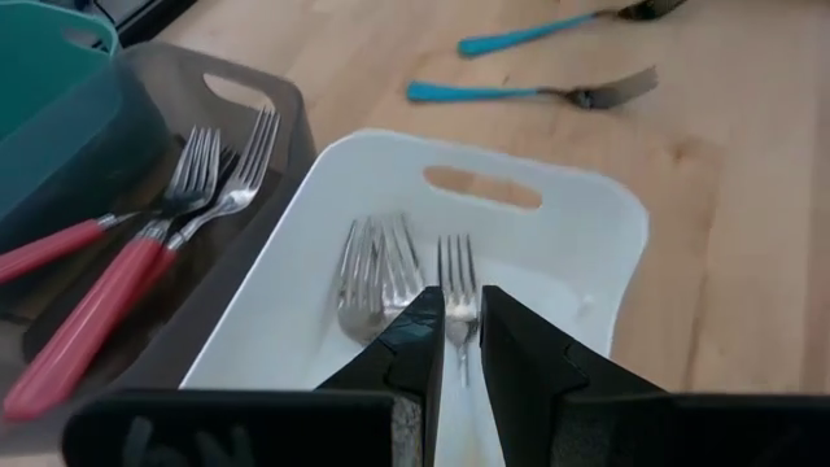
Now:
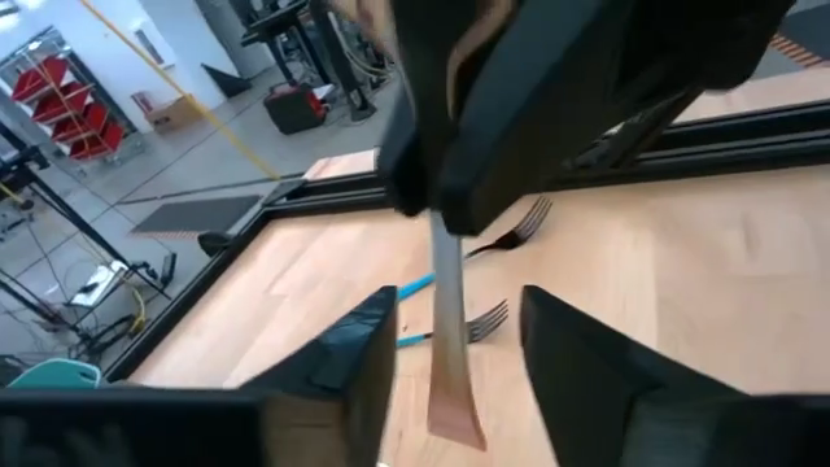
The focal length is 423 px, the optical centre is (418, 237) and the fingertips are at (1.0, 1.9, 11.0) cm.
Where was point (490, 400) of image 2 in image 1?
[620, 170]
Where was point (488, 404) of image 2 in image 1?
[614, 172]
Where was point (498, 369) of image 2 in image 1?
[625, 141]
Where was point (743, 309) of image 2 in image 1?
out of view
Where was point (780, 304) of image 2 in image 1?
out of view
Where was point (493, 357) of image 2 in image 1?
[619, 130]
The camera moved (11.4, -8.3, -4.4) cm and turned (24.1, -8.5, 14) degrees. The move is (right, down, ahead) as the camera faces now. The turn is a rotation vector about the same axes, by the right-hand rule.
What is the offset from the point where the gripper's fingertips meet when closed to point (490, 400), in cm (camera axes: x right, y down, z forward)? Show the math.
In image 1: (620, 170)
Lens distortion: small
Without the rotation = (620, 170) rotated by (-24.1, 8.5, -14) degrees = (701, 291)
Parallax in x = 701 - 490 = 211 px
Pixels from centre = 701 - 418 = 283 px
Depth = (focal length × move right - pixels from centre × move ahead) / parallax = (423 × 11.4 - 283 × (-4.4)) / 211 = (4822.2 - (-1245.2)) / 211 = 6067.4 / 211 = 28.8 cm
Right of the camera = (x - centre x) × depth / focal length = (490 - 418) × 28.8 / 423 = 4.9 cm
Down from the camera = (y - centre y) × depth / focal length = (400 - 237) × 28.8 / 423 = 11.1 cm
Offset = (right, down, depth) - fingertips = (4.9, 11.1, 28.8) - (1.0, 1.9, 11.0) = (3.9, 9.2, 17.8) cm
Would the fingertips close on that exact spot? no
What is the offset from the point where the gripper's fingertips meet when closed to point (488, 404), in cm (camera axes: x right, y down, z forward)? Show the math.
In image 1: (614, 172)
Lens distortion: small
Without the rotation = (614, 172) rotated by (-24.1, 8.5, -14) degrees = (695, 295)
Parallax in x = 695 - 488 = 207 px
Pixels from centre = 695 - 418 = 277 px
Depth = (focal length × move right - pixels from centre × move ahead) / parallax = (423 × 11.4 - 277 × (-4.4)) / 207 = (4822.2 - (-1218.8)) / 207 = 6041 / 207 = 29.2 cm
Right of the camera = (x - centre x) × depth / focal length = (488 - 418) × 29.2 / 423 = 4.8 cm
Down from the camera = (y - centre y) × depth / focal length = (404 - 237) × 29.2 / 423 = 11.5 cm
Offset = (right, down, depth) - fingertips = (4.8, 11.5, 29.2) - (1.0, 1.9, 11.0) = (3.8, 9.6, 18.2) cm
Would the fingertips close on that exact spot? no
